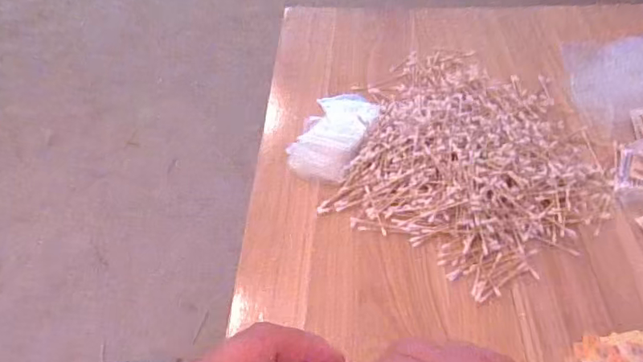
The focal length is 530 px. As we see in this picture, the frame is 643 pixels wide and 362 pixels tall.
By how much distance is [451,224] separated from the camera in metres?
0.61

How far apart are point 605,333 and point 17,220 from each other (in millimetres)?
1309

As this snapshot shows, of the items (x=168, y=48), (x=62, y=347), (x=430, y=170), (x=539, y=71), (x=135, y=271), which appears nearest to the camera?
(x=430, y=170)

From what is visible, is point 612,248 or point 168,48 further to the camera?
point 168,48

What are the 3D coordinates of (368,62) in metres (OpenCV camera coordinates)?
(0.076, -0.191, 0.857)

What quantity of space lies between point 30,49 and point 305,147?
161.1 centimetres

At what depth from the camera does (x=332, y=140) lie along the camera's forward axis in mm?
697

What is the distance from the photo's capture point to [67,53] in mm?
1893

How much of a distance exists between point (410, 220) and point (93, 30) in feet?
5.88

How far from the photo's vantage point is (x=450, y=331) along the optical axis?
0.53 meters

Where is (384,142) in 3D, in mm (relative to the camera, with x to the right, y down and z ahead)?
(80, -48, 676)

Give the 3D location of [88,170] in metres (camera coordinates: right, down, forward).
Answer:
(-0.630, -0.027, 1.439)

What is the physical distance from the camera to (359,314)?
0.55 m

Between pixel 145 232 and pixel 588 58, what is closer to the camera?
pixel 588 58

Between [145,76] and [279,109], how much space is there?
47.88 inches

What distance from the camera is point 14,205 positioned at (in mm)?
1365

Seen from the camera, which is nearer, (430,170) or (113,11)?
(430,170)

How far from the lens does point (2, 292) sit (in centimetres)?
118.7

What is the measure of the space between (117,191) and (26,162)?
1.018 ft

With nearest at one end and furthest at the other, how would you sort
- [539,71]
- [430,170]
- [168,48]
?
[430,170] < [539,71] < [168,48]

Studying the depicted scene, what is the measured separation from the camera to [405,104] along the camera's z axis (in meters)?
0.75

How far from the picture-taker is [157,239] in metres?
1.29

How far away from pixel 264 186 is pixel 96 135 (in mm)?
1069
